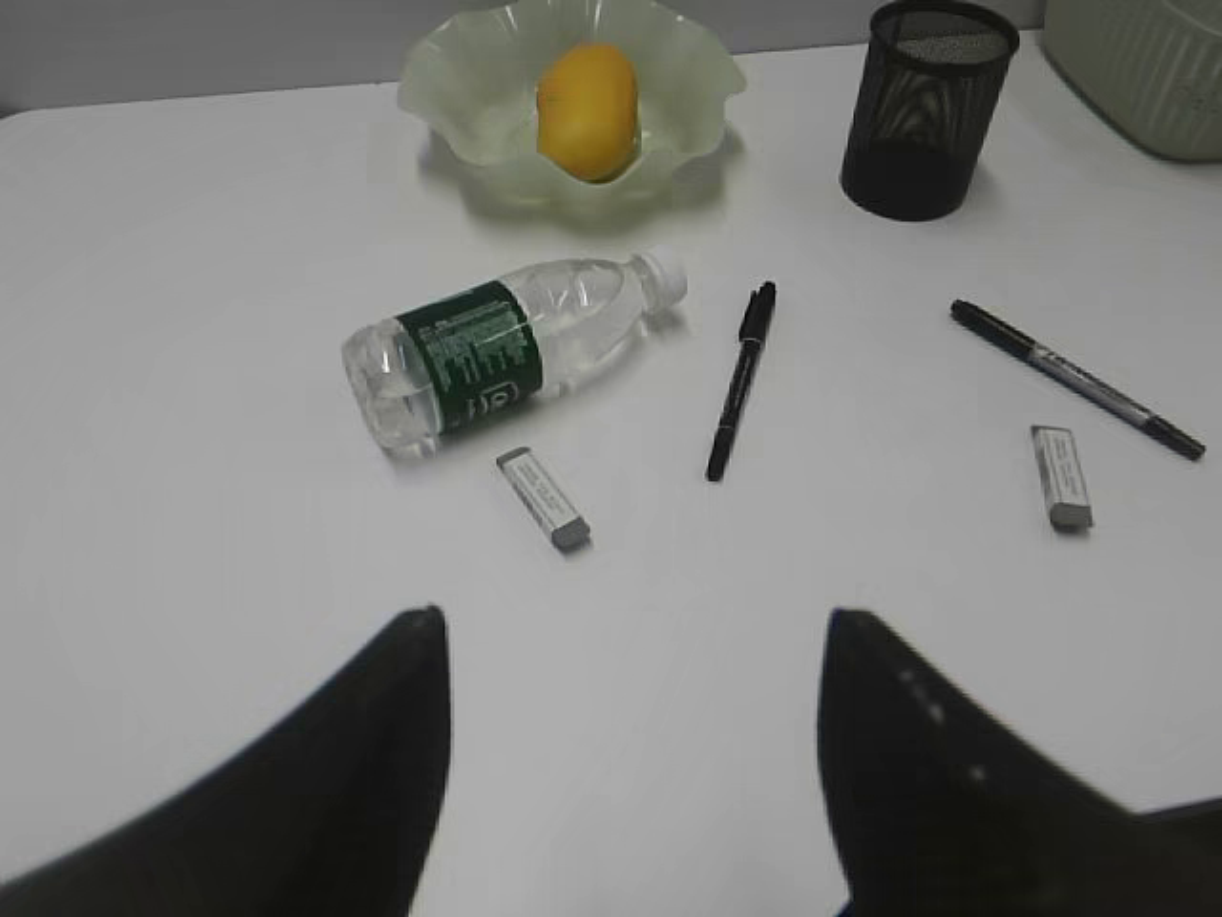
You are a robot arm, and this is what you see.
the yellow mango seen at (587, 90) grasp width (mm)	59
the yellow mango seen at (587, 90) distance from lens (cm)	56.0
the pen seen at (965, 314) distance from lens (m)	0.511
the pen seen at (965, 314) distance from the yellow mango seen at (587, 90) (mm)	253
